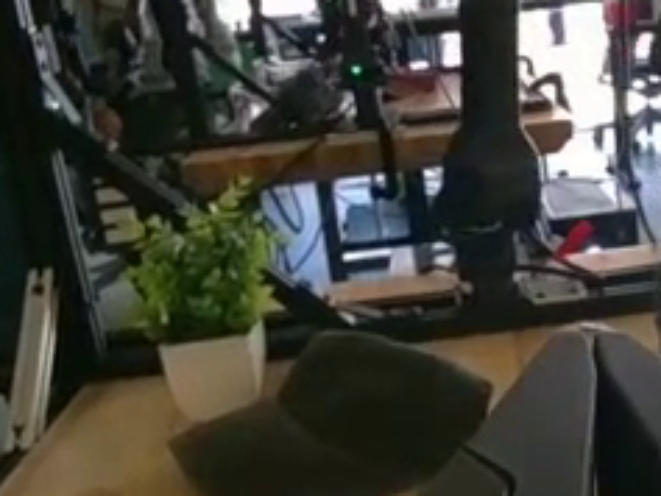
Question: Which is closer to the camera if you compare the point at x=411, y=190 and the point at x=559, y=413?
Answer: The point at x=559, y=413, it seems.

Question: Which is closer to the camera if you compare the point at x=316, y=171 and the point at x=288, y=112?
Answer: The point at x=316, y=171, it seems.

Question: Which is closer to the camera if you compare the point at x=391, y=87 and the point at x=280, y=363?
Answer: The point at x=280, y=363, it seems.

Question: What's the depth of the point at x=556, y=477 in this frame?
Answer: The camera is 0.2 feet from the point at x=556, y=477.

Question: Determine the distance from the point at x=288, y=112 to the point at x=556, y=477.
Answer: About 6.5 feet, straight-line.

